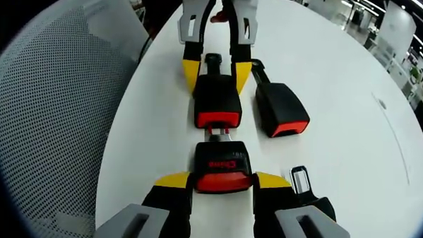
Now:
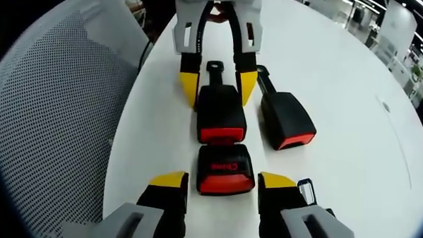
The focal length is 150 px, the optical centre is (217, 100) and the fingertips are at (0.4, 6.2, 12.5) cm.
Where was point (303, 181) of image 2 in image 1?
[297, 168]
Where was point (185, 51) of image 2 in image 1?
[189, 40]
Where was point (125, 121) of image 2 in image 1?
[122, 113]
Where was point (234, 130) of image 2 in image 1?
[230, 114]
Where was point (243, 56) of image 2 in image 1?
[239, 47]
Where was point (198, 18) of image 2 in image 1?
[202, 11]
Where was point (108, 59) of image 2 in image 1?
[108, 53]
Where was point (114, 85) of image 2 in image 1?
[112, 79]
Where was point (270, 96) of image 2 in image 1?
[264, 86]
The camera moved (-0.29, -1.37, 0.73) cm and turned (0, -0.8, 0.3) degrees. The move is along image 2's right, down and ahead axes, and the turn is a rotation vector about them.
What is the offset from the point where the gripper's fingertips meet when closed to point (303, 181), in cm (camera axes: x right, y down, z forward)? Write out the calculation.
Same point in image 1: (297, 168)
Lens distortion: too large to triangulate
Estimated depth ≈ 13.1 cm
Right of the camera ≈ 9.7 cm
Down from the camera ≈ 9.1 cm
From the fingertips = (right, down, depth) − fingertips = (9.7, 9.1, 13.1) − (0.4, 6.2, 12.5) = (9.3, 2.9, 0.6) cm
Between the fingers? no
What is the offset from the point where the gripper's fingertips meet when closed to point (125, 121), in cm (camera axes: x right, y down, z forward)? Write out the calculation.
Same point in image 1: (122, 113)
Lens distortion: too large to triangulate
Estimated depth ≈ 17.7 cm
Right of the camera ≈ -12.6 cm
Down from the camera ≈ 2.9 cm
From the fingertips = (right, down, depth) − fingertips = (-12.6, 2.9, 17.7) − (0.4, 6.2, 12.5) = (-13.0, -3.3, 5.2) cm
Between the fingers? no
